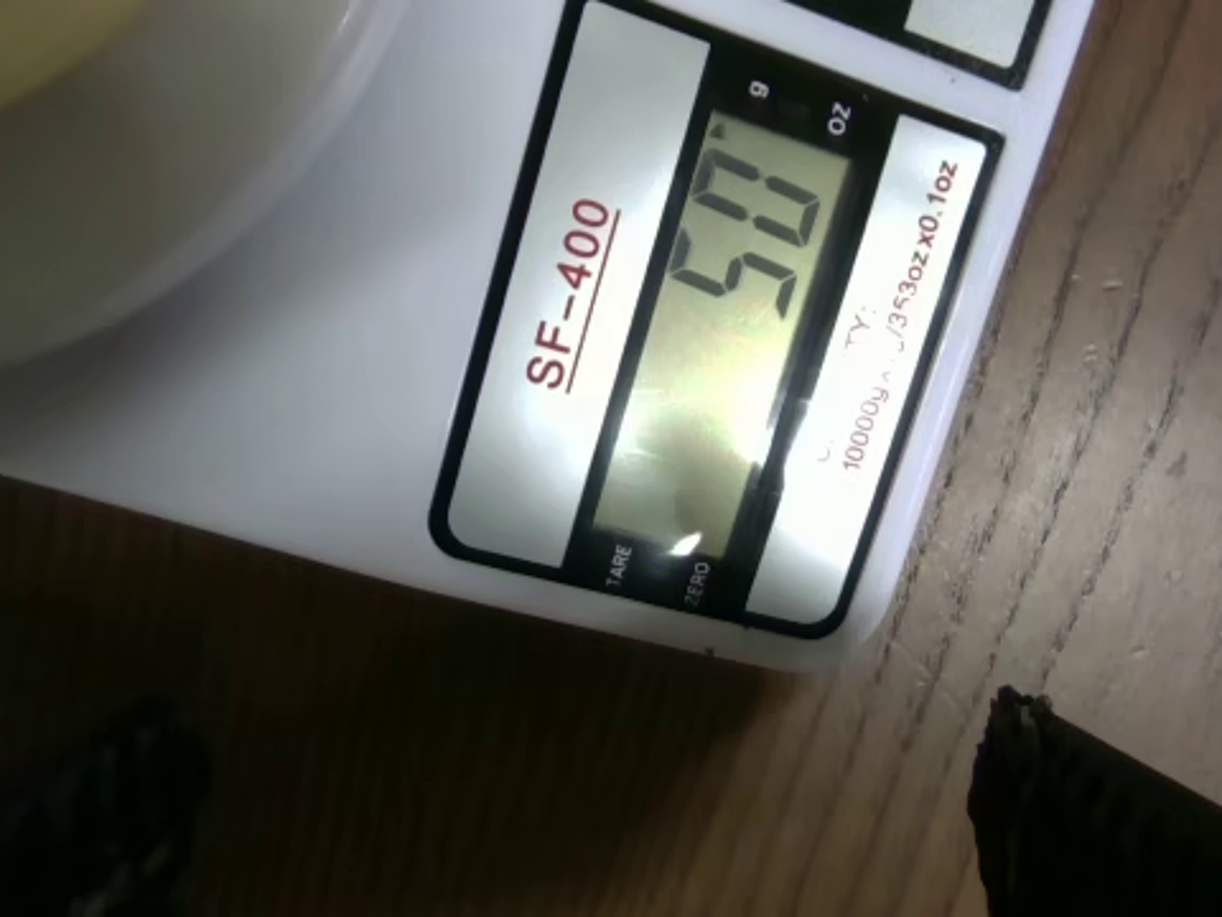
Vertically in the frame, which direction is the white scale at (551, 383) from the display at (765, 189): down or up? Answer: down
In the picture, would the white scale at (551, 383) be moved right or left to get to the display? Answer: right
